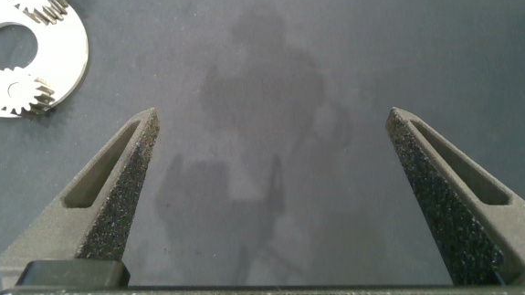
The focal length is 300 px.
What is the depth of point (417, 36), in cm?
35.7
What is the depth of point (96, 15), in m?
0.308
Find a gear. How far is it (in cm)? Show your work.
Pixel: (26, 94)
Edges: (4, 88), (52, 98)
Size in pixels = √((52 - 4)² + (98 - 88)²) = 49 px
Actual size ≈ 4.5 cm
Depth = focal length · actual size / size in pixels = 300 · 4.5 / 49 = 27.6 cm
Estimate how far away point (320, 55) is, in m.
0.338
